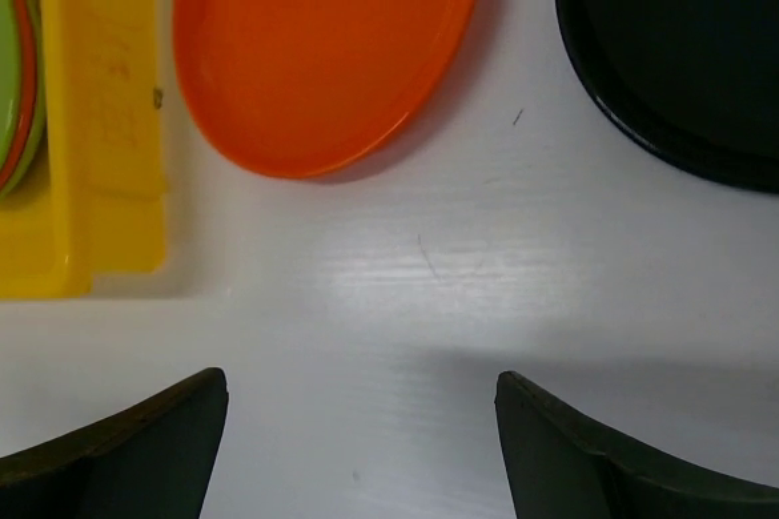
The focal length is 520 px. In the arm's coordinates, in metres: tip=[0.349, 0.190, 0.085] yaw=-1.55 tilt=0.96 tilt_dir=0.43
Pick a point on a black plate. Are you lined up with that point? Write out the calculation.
Black plate: at (691, 76)
Spot straight below the gripper: (449, 361)
Offset right in the picture ≈ 0.083 m
Offset up in the picture ≈ 0.092 m
Picture right, in the arm's axes = (cos(yaw), sin(yaw)) = (cos(-1.55), sin(-1.55)) = (0.021, -1.000)
Picture up, in the arm's axes = (-sin(yaw), cos(yaw)) = (1.000, 0.021)
Move = offset right · picture right + offset up · picture up = 0.083 · (0.021, -1.000) + 0.092 · (1.000, 0.021) = (0.094, -0.081) m
Target = tip + move = (0.349, 0.190) + (0.094, -0.081) = (0.443, 0.109) m
Length of the move = √(0.094² + (-0.081)²) = 0.124 m
Lined up (within 0.02 m)? 0.124 ≥ 0.02, so no
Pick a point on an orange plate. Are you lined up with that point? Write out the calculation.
Orange plate: at (297, 87)
Spot straight below the gripper: (449, 361)
Offset right in the picture ≈ -0.068 m
Offset up in the picture ≈ 0.118 m
Picture right, in the arm's axes = (cos(yaw), sin(yaw)) = (cos(-1.55), sin(-1.55)) = (0.021, -1.000)
Picture up, in the arm's axes = (-sin(yaw), cos(yaw)) = (1.000, 0.021)
Move = offset right · picture right + offset up · picture up = -0.068 · (0.021, -1.000) + 0.118 · (1.000, 0.021) = (0.117, 0.070) m
Target = tip + move = (0.349, 0.190) + (0.117, 0.070) = (0.466, 0.260) m
Length of the move = √(0.117² + 0.070²) = 0.136 m
Lined up (within 0.02 m)? 0.136 ≥ 0.02, so no
